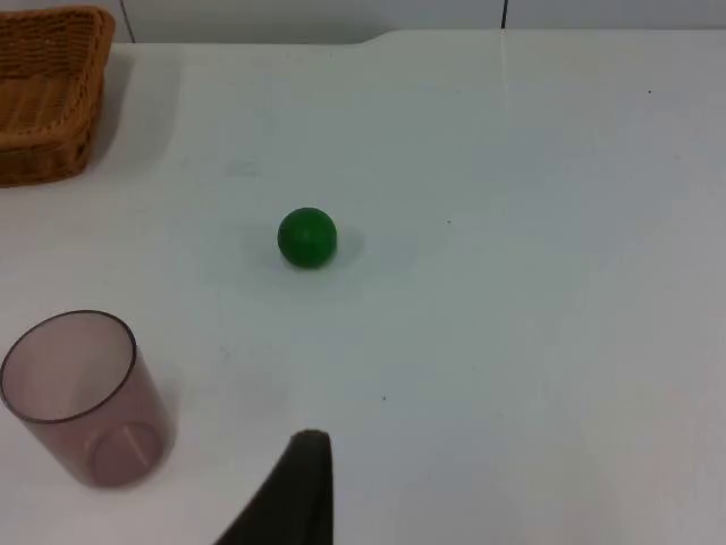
Q1. Range to the basket at [51, 92] in cm? Number only.
A1. 67.8

Q2. Distance from the green ball at [307, 237] to the basket at [51, 92] in cm? Number only.
A2. 34.9

Q3. Q: distance between the spot at [575, 49] and the spot at [539, 324] in cm? Number only.
A3. 36.8

Q4. distance camera the spot at [411, 432]
I need it in cm. Number only.
A4. 43.0

Q5. Checking: how far is the translucent brownish cup at [79, 397] from my camera right now in cm? Number only.
A5. 41.3

